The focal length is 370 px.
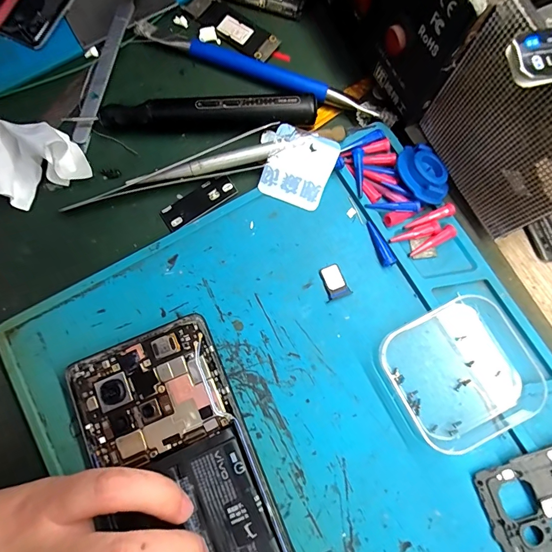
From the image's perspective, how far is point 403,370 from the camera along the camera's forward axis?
0.191 metres

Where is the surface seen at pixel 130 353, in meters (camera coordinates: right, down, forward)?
(-0.075, 0.040, 0.189)

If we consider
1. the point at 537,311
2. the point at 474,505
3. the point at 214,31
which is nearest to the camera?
the point at 474,505

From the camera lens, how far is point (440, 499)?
0.179 metres

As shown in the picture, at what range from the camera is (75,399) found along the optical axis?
0.604 ft

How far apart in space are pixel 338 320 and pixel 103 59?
0.695 feet

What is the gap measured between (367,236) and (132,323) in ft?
0.452

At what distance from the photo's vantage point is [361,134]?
0.213m

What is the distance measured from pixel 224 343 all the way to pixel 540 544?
177 mm

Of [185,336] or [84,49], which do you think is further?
[84,49]

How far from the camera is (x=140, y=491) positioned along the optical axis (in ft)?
0.496

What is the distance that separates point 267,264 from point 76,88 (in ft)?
0.537

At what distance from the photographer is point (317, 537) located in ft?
0.580

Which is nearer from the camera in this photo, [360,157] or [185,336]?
[185,336]

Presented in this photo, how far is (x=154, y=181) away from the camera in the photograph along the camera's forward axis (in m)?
0.210

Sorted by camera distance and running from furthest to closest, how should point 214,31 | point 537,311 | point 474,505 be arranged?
1. point 214,31
2. point 537,311
3. point 474,505

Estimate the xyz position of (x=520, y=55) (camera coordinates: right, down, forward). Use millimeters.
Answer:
(83, -74, 124)

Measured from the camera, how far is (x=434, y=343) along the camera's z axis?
193 millimetres

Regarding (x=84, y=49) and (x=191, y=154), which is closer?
(x=191, y=154)

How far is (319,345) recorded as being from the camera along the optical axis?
0.642 ft

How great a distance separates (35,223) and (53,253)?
0.022 m

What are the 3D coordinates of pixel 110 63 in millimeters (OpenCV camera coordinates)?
(-101, -129, 224)

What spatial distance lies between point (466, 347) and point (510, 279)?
5.0cm
